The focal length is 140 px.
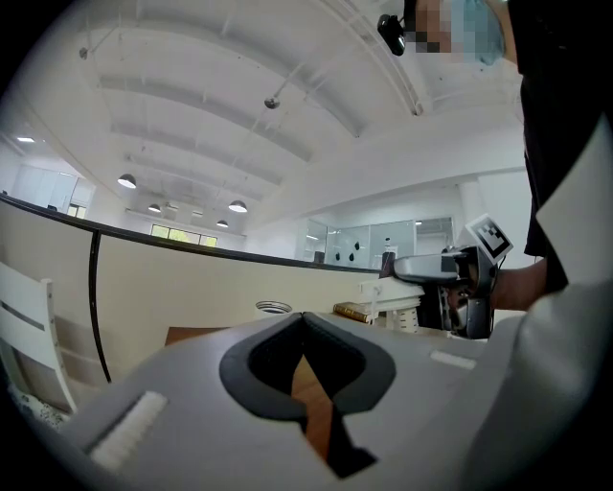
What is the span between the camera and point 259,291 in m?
0.563

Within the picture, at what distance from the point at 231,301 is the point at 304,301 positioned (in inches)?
14.20

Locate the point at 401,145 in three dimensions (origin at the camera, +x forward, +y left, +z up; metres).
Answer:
(1.829, -1.582, 1.613)

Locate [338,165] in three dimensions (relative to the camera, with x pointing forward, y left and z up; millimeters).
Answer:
(2948, -750, 1751)

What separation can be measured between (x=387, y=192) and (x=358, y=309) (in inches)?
78.01

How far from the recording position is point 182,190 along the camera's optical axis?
4377 millimetres

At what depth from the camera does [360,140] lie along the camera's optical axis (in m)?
2.524

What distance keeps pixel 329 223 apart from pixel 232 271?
4924 millimetres

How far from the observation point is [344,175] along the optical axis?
2.765 meters

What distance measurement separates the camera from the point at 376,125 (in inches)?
85.66

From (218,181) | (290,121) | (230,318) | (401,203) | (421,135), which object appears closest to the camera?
(230,318)

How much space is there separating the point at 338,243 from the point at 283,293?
15.922 ft

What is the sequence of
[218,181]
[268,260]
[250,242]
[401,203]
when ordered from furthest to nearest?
[250,242]
[218,181]
[401,203]
[268,260]

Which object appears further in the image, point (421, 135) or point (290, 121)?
point (290, 121)

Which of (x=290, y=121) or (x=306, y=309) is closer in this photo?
(x=306, y=309)

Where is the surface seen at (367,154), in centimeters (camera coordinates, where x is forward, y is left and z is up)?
(237.2, -118.6, 169.5)

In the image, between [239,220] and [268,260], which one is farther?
[239,220]

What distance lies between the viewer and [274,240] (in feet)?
15.647

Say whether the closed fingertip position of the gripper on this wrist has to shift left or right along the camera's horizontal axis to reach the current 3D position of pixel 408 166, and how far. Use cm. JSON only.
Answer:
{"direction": "right", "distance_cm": 152.5}

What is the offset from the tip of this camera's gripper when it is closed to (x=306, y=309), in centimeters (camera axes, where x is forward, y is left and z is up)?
(61.0, -0.3, -29.0)

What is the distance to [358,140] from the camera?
8.442 feet

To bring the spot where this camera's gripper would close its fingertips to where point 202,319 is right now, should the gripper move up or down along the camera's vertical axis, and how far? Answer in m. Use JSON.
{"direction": "down", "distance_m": 0.214}

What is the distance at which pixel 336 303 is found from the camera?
87.3 cm

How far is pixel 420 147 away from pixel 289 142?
9.206ft

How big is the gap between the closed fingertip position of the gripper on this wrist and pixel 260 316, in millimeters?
210

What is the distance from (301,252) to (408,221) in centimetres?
309.5

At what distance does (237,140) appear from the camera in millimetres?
2953
